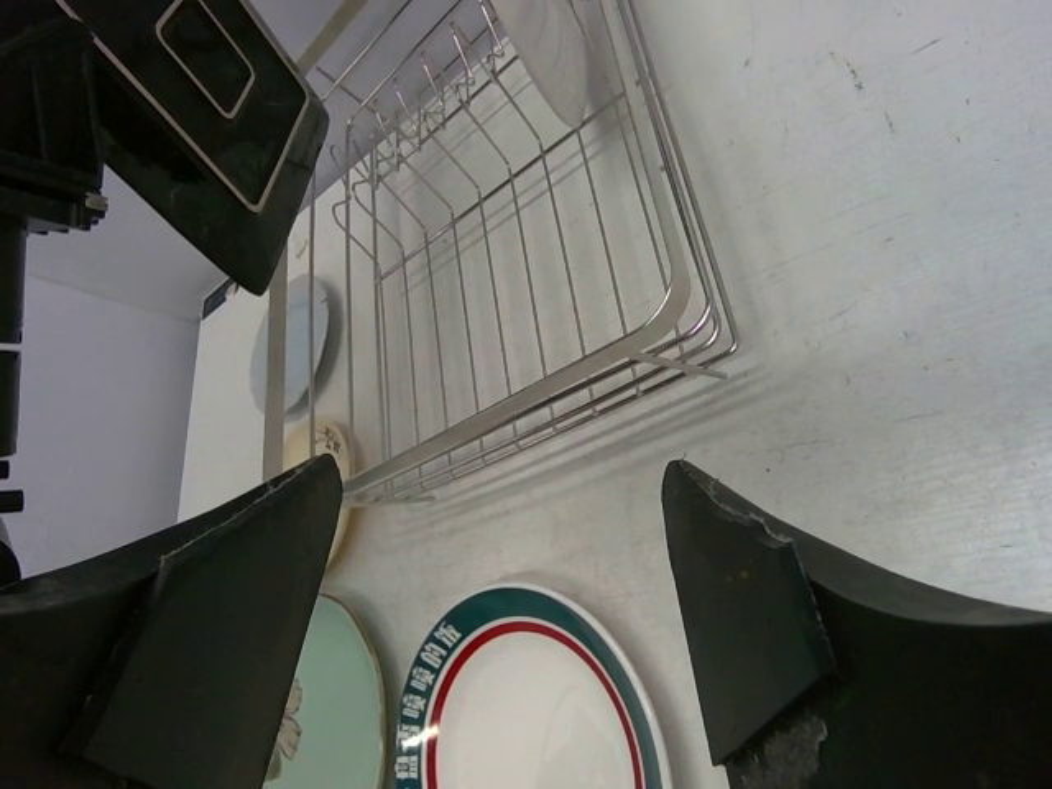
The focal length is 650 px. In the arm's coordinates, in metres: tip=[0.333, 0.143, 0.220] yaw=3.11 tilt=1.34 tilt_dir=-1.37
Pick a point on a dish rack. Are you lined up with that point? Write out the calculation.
Dish rack: at (531, 262)
Spot straight below the gripper: (821, 558)
Error right in the image ≈ -0.167 m
Error up in the image ≈ 0.219 m
Image right, in the arm's axes = (cos(yaw), sin(yaw)) = (cos(3.11), sin(3.11)) = (-1.000, 0.032)
Image up, in the arm's axes = (-sin(yaw), cos(yaw)) = (-0.032, -1.000)
Move = error right × image right + error up × image up = -0.167 × (-1.000, 0.032) + 0.219 × (-0.032, -1.000) = (0.160, -0.224) m
Target = tip + move = (0.333, 0.143) + (0.160, -0.224) = (0.493, -0.081) m
Length of the move = √(0.160² + (-0.224)²) = 0.275 m
Lined up (within 0.02 m)? 0.275 ≥ 0.02, so no
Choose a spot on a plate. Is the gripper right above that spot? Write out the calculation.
Plate: at (523, 697)
Spot straight below the gripper: (821, 558)
Error right in the image ≈ -0.178 m
Error up in the image ≈ -0.067 m
Image right, in the arm's axes = (cos(yaw), sin(yaw)) = (cos(3.11), sin(3.11)) = (-1.000, 0.032)
Image up, in the arm's axes = (-sin(yaw), cos(yaw)) = (-0.032, -1.000)
Move = error right × image right + error up × image up = -0.178 × (-1.000, 0.032) + (-0.067) × (-0.032, -1.000) = (0.180, 0.061) m
Target = tip + move = (0.333, 0.143) + (0.180, 0.061) = (0.513, 0.204) m
Length of the move = √(0.180² + 0.061²) = 0.190 m
Lined up (within 0.02 m)? 0.190 ≥ 0.02, so no
